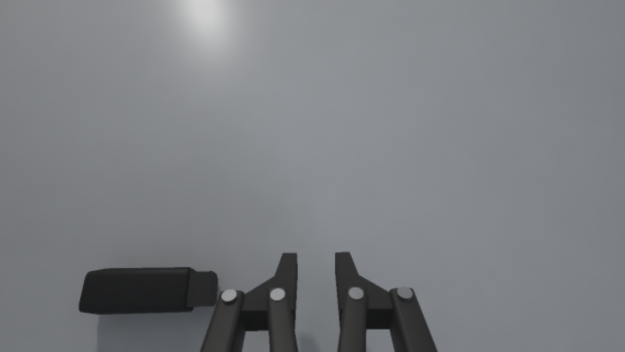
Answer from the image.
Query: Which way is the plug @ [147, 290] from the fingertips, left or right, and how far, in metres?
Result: Left by 0.06 metres
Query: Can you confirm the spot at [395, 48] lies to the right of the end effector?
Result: Yes
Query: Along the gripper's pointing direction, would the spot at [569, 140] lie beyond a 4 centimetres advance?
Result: Yes
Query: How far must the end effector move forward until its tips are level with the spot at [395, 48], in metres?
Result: 0.12 metres
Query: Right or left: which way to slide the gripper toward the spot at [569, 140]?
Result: Right
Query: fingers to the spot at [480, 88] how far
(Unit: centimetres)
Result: 14 centimetres
